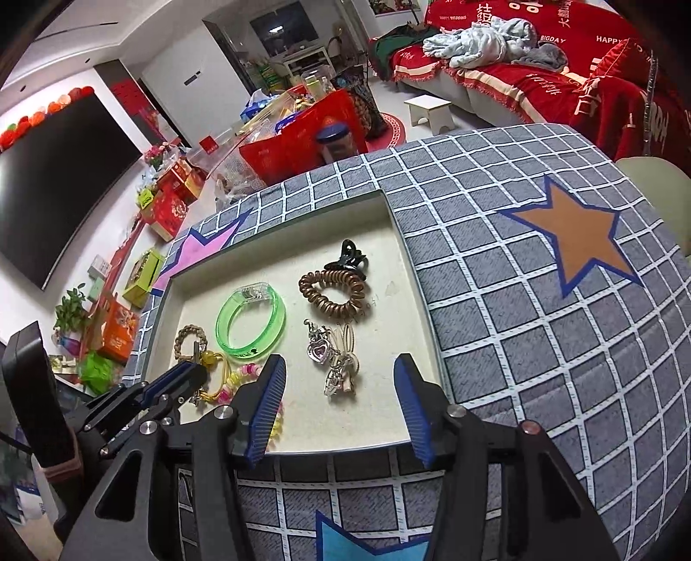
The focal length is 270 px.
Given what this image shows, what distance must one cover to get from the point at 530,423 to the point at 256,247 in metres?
0.280

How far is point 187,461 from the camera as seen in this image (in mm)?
62

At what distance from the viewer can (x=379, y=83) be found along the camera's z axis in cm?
236.5

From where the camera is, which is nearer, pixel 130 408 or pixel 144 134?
pixel 130 408

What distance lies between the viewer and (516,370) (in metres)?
0.143

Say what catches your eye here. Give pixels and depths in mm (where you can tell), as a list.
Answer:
- cream-lined tray (432,345): 150 mm
- brown coil hair tie (333,294)
- pink-yellow beaded bracelet (242,380)
- green bangle (251,322)
- grey checked cloth (540,311): 155 mm

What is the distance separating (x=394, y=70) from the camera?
5.301ft

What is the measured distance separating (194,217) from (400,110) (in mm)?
1902

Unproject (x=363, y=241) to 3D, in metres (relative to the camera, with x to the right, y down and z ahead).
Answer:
(0.024, -0.052, 0.252)

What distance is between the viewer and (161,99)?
2.820 m

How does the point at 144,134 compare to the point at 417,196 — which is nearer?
the point at 417,196

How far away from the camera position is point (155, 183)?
1.942 metres

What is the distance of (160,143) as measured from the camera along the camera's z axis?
2.384 meters

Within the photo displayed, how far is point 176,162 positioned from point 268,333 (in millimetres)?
2652

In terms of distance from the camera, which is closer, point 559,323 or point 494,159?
point 559,323

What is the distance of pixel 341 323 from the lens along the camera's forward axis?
0.210 m

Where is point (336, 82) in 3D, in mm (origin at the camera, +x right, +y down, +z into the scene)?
(-6, -651, 623)

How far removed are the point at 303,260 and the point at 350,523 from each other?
0.237 meters
